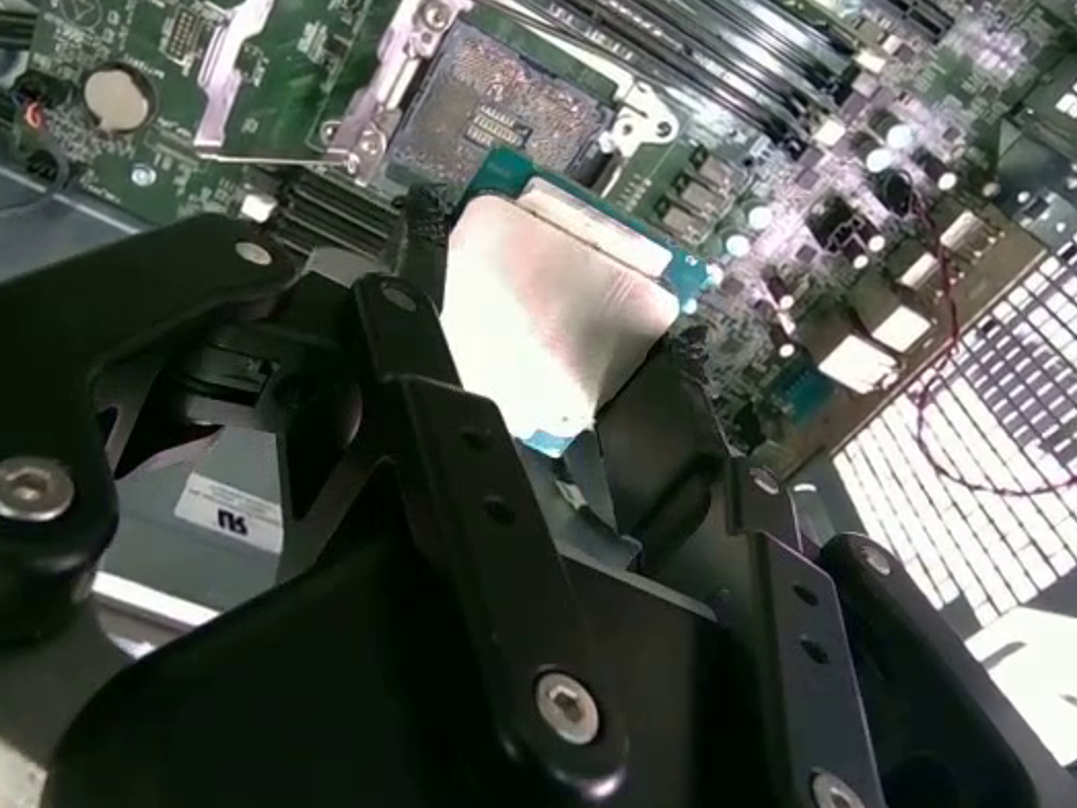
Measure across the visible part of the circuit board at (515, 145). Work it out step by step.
Physical size ≈ 31.5 cm
Edges: (60, 145), (995, 145)
Size in pixels = 995 - 60 = 935 px
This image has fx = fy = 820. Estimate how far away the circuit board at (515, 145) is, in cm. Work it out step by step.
Distance from the camera = focal length × physical size / size in pixels = 820 × 31.5 / 935 = 27.6 cm
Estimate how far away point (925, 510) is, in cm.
25.6
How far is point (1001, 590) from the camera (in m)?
0.220
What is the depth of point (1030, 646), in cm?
20.6
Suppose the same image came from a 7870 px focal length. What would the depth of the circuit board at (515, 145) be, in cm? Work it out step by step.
Distance from the camera = focal length × physical size / size in pixels = 7870 × 31.5 / 935 = 265.1 cm
